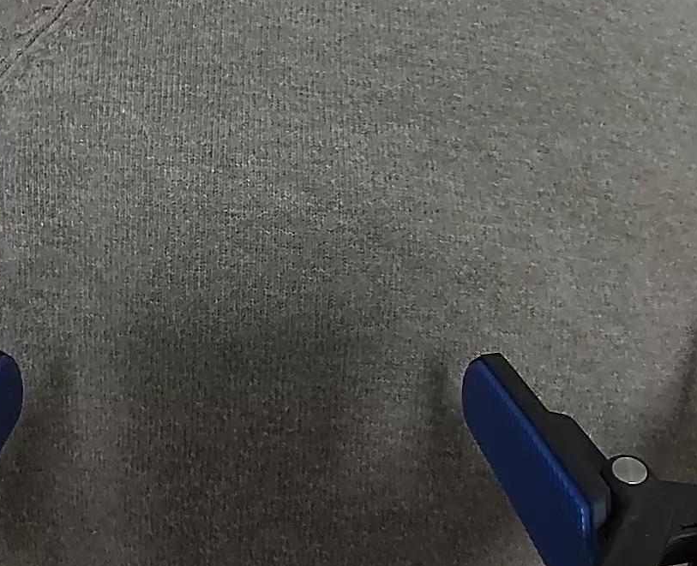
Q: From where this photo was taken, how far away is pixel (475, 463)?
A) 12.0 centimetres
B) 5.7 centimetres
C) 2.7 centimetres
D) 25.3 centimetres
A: D
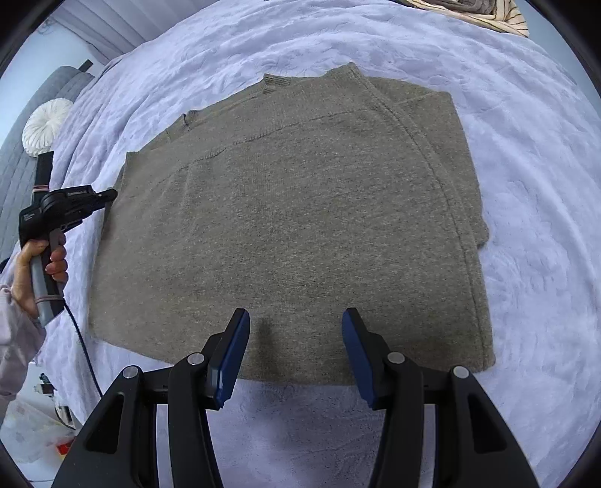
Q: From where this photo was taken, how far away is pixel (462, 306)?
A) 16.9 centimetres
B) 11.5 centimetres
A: B
